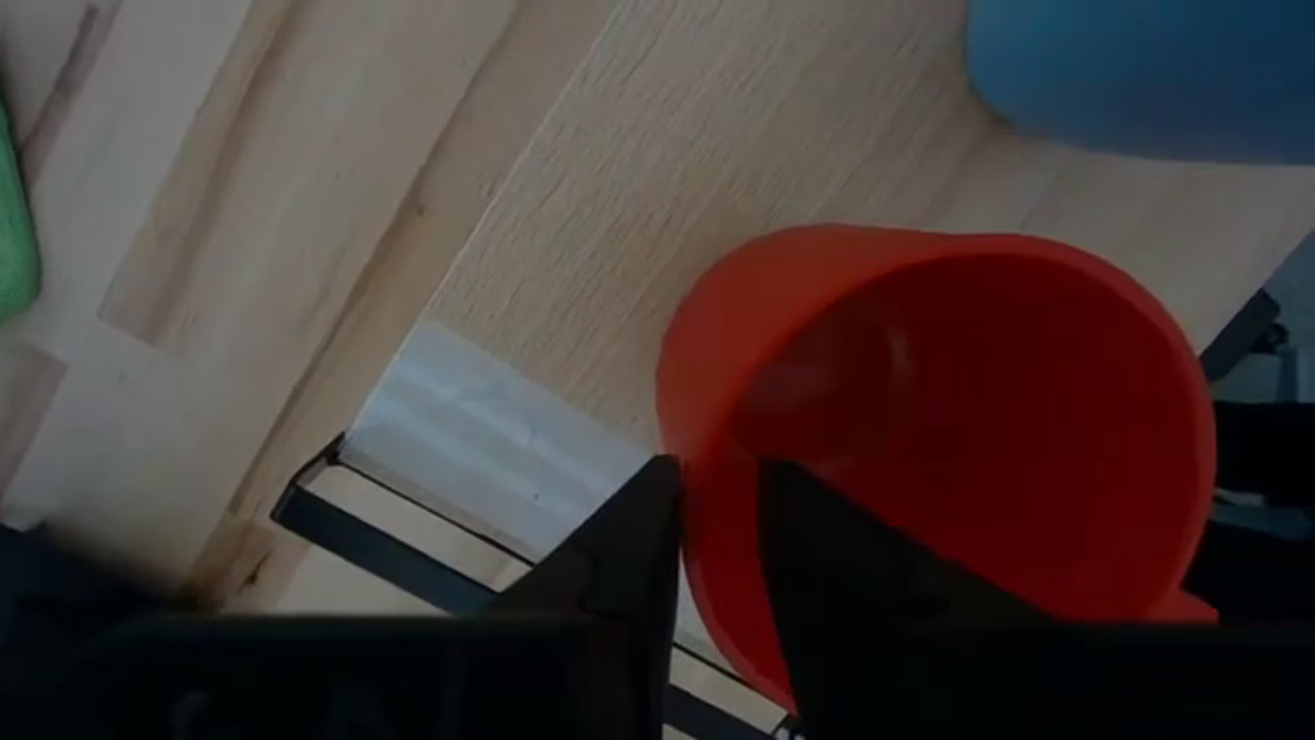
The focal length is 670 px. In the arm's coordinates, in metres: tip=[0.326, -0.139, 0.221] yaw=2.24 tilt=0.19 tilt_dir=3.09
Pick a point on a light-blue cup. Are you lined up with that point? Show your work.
Light-blue cup: at (1153, 79)
Going straight down, the gripper lands at: (661, 384)
Offset right in the picture ≈ 0.075 m
Offset up in the picture ≈ 0.067 m
Picture right, in the arm's axes = (cos(yaw), sin(yaw)) = (cos(2.24), sin(2.24)) = (-0.620, 0.784)
Picture up, in the arm's axes = (-sin(yaw), cos(yaw)) = (-0.784, -0.620)
Move = offset right × picture right + offset up × picture up = 0.075 × (-0.620, 0.784) + 0.067 × (-0.784, -0.620) = (-0.099, 0.017) m
Target = tip + move = (0.326, -0.139) + (-0.099, 0.017) = (0.227, -0.122) m
Length of the move = √((-0.099)² + 0.017²) = 0.100 m
Lined up (within 0.02 m)? 0.100 ≥ 0.02, so no
